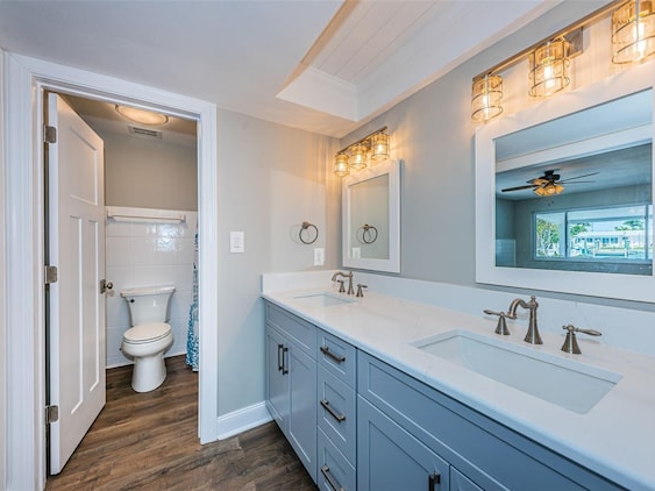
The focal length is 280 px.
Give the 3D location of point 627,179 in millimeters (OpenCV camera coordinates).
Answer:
(961, -210, 846)

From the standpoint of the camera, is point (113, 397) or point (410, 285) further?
point (113, 397)

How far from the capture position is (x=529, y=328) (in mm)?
973

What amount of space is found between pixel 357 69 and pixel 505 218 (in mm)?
1260

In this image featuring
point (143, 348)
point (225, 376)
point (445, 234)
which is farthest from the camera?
point (143, 348)

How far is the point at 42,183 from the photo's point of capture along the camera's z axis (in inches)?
56.8

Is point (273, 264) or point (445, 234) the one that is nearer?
point (445, 234)

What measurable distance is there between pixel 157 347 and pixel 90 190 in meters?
1.25

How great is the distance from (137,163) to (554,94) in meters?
3.32

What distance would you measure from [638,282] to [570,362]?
0.33m

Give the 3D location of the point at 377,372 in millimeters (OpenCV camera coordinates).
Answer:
(172, 433, 939)

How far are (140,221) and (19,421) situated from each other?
1.86 meters

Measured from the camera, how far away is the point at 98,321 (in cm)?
194

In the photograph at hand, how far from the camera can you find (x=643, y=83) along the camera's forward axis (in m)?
0.80

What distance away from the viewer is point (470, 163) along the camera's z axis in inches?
51.1

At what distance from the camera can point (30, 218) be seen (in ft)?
4.49

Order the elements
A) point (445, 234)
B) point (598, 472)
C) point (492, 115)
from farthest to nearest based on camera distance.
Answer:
point (445, 234), point (492, 115), point (598, 472)

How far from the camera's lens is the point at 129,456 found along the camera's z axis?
64.1 inches

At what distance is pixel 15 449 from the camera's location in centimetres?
134

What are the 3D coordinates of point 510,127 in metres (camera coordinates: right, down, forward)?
(0.77, -0.50, 1.13)

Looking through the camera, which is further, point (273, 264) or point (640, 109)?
point (273, 264)

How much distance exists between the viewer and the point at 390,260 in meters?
1.76

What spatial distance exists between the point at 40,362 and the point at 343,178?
203cm
